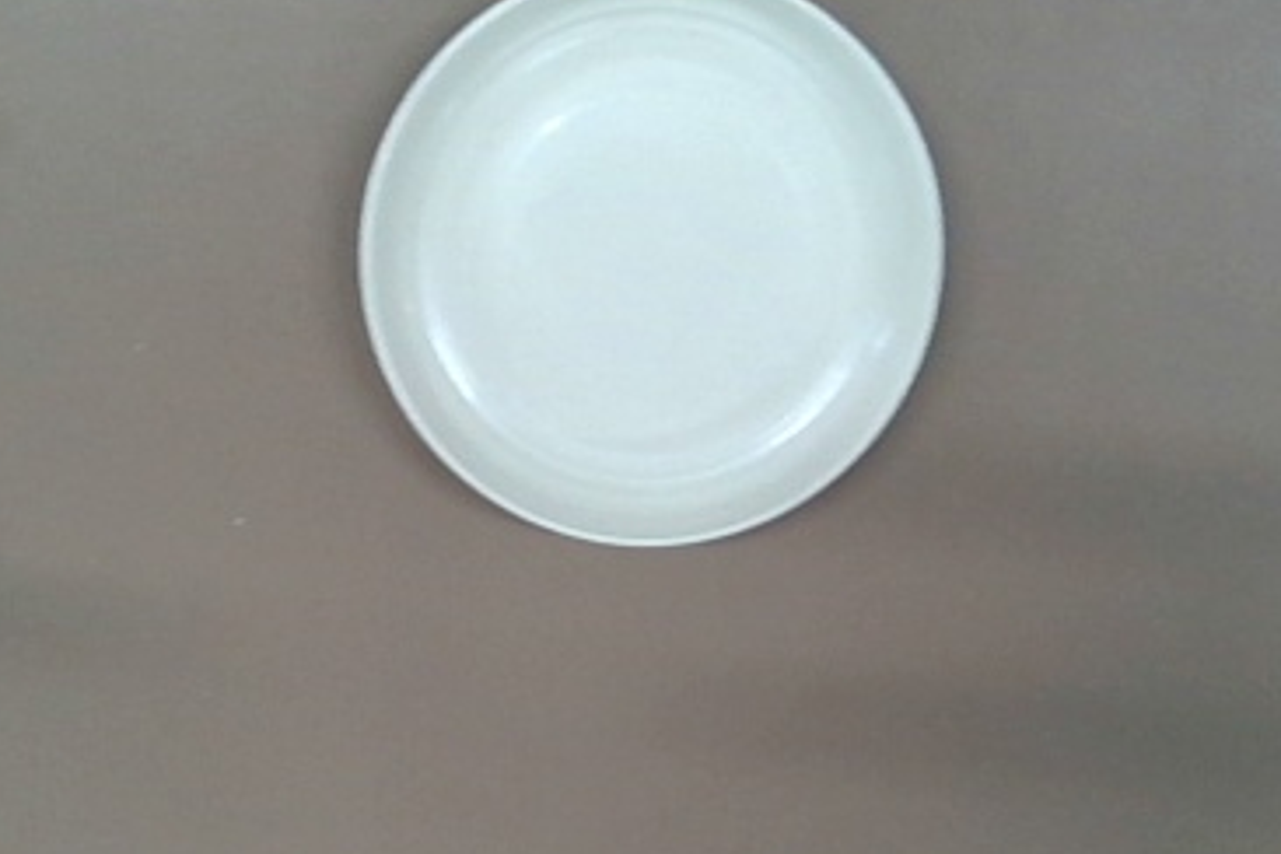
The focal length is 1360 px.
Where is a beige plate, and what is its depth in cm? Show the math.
Position in the image: (652, 253)
Edges: (358, 253), (946, 253)
Apparent span = 946 - 358 = 588 px
Real span: about 20.1 cm
Distance = focal length * real span / apparent span = 1360 * 20.1 / 588 = 46.5 cm
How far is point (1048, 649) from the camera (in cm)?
52.7
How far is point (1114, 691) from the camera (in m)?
0.532
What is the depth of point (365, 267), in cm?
46.6
